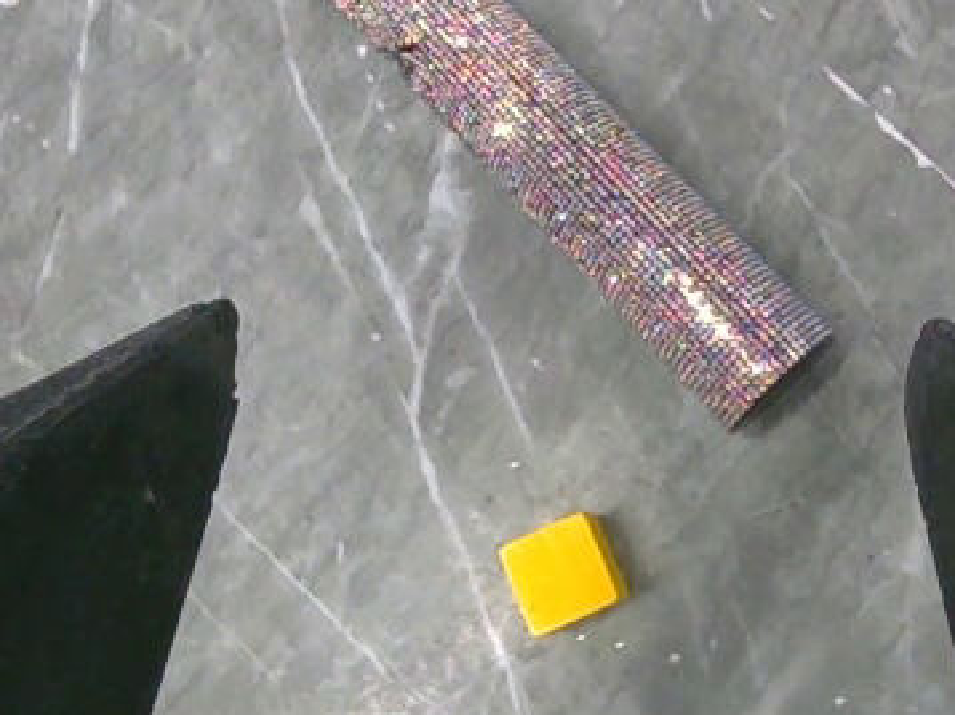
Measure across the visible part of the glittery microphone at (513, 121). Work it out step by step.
Actual size ≈ 3.6 cm
Edges: (478, 156), (570, 67)
Size in the image = √((570 - 478)² + (156 - 67)²) = 128 px
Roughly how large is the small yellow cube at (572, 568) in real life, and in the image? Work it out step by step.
Actual size ≈ 2.8 cm
Edges: (513, 594), (611, 552)
Size in the image = √((611 - 513)² + (594 - 552)²) = 107 px
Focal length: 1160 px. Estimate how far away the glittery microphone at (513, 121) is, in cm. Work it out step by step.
Distance from the camera = focal length · actual size / size in the image = 1160 · 3.6 / 128 = 32.6 cm
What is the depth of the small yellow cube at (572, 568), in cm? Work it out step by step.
Distance from the camera = focal length · actual size / size in the image = 1160 · 2.8 / 107 = 30.4 cm
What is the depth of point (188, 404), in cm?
13.3
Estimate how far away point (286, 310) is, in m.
0.353
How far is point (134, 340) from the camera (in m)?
0.130
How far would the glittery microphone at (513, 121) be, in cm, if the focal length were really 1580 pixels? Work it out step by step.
Distance from the camera = focal length · actual size / size in the image = 1580 · 3.6 / 128 = 44.4 cm
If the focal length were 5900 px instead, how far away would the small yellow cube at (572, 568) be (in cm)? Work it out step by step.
Distance from the camera = focal length · actual size / size in the image = 5900 · 2.8 / 107 = 154.4 cm
